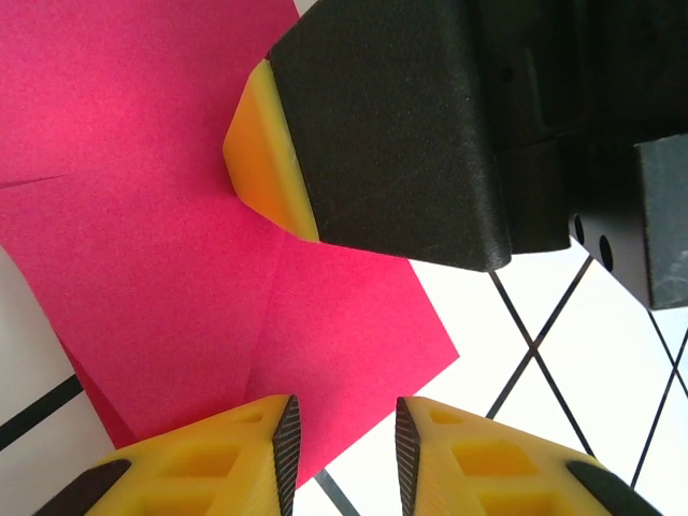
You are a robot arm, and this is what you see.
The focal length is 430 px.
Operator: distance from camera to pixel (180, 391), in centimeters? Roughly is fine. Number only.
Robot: 10
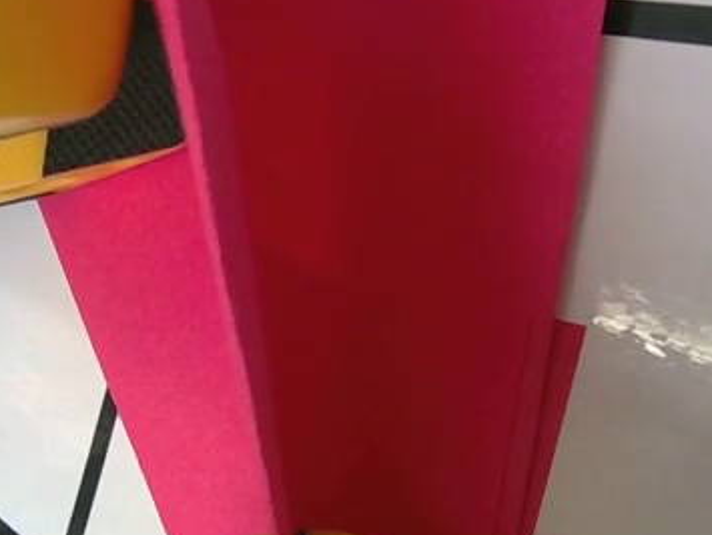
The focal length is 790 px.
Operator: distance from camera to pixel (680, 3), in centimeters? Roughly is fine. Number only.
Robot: 8
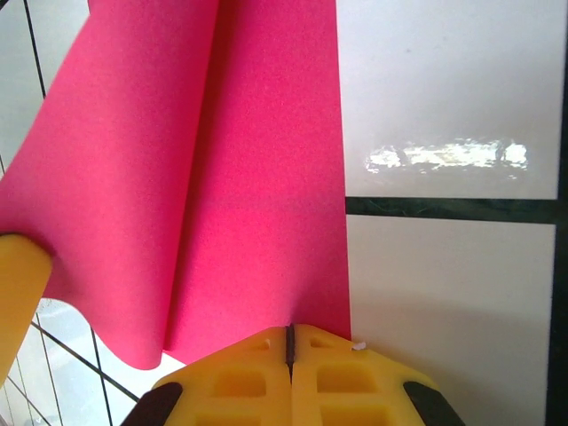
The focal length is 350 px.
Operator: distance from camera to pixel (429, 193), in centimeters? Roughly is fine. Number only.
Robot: 7
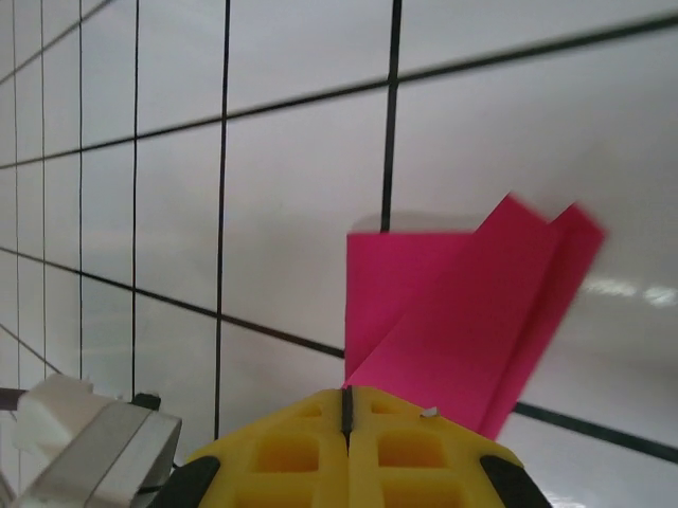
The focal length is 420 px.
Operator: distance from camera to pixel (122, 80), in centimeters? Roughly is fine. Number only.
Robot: 28
